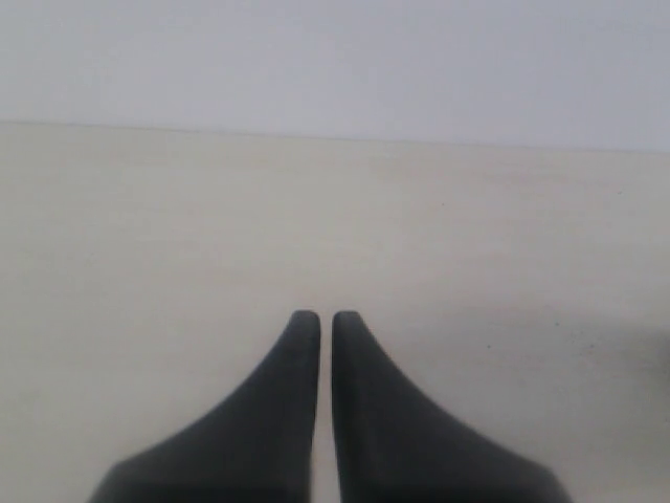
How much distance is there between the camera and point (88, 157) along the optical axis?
603 millimetres

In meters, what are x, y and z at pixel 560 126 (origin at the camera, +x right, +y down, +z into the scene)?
(0.281, -0.126, 0.641)

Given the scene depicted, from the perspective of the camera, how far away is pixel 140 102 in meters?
0.656

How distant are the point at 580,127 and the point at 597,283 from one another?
27.9 cm

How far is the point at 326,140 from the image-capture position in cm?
66.7

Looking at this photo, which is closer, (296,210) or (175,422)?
(175,422)

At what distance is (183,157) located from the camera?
61.4 centimetres

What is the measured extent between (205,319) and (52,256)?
0.162m

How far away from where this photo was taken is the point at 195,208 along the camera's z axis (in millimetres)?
523

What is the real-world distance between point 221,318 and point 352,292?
0.345 feet

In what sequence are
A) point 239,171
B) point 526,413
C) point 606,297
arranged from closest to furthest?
point 526,413, point 606,297, point 239,171

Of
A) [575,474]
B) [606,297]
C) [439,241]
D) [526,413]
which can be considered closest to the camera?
[575,474]

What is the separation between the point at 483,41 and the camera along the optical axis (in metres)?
0.592

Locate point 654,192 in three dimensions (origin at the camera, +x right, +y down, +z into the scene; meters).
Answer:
(0.352, -0.039, 0.570)

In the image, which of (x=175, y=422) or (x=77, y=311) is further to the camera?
(x=77, y=311)

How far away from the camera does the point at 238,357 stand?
35.6 cm

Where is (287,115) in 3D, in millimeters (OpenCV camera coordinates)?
(-58, -143, 658)

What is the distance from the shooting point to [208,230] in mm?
490

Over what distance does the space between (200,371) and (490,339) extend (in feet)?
0.676

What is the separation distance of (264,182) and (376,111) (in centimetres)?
17.9

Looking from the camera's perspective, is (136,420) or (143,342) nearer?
(136,420)

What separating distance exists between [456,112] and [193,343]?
0.437 meters

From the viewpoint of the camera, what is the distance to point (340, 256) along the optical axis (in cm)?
46.0
